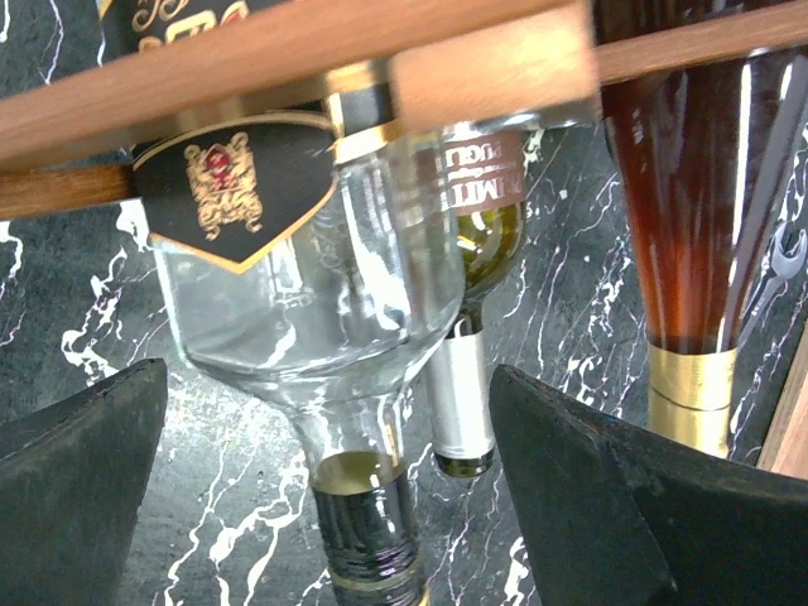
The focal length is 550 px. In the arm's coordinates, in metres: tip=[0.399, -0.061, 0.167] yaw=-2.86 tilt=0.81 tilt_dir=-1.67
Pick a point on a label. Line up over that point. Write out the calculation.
Label: pixel (235, 182)
Where the gripper would land: (326, 373)
Error right in the picture ≈ -0.029 m
Error up in the picture ≈ 0.048 m
Picture right, in the arm's axes = (cos(yaw), sin(yaw)) = (cos(-2.86), sin(-2.86)) = (-0.961, -0.278)
Picture up, in the arm's axes = (-sin(yaw), cos(yaw)) = (0.278, -0.961)
Move = error right × picture right + error up × picture up = -0.029 × (-0.961, -0.278) + 0.048 × (0.278, -0.961) = (0.041, -0.038) m
Goal = tip + move = (0.399, -0.061) + (0.041, -0.038) = (0.440, -0.099) m
Distance to move = √(0.041² + (-0.038)²) = 0.056 m
Lined up before moving (within 0.02 m)? 0.056 ≥ 0.02, so no
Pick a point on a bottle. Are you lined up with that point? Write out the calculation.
Bottle: pixel (703, 123)
Where the gripper would land: (326, 373)
Error right in the picture ≈ 0.125 m
Error up in the picture ≈ 0.074 m
Picture right, in the arm's axes = (cos(yaw), sin(yaw)) = (cos(-2.86), sin(-2.86)) = (-0.961, -0.278)
Picture up, in the arm's axes = (-sin(yaw), cos(yaw)) = (0.278, -0.961)
Move = error right × picture right + error up × picture up = 0.125 × (-0.961, -0.278) + 0.074 × (0.278, -0.961) = (-0.100, -0.106) m
Goal = tip + move = (0.399, -0.061) + (-0.100, -0.106) = (0.299, -0.167) m
Distance to move = √((-0.100)² + (-0.106)²) = 0.146 m
Lined up (within 0.02 m)? 0.146 ≥ 0.02, so no
